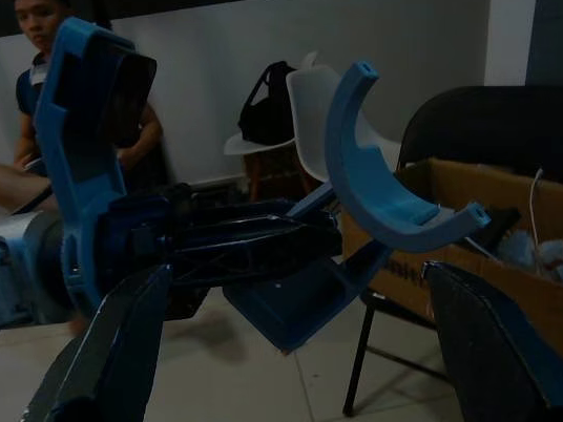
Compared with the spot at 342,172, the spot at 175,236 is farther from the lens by 1 inch.
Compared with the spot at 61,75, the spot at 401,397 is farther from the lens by 33 inches.
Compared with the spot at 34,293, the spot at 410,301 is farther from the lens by 22 inches.
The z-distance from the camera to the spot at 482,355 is 3 inches.
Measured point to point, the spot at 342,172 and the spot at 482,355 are 3 inches apart.
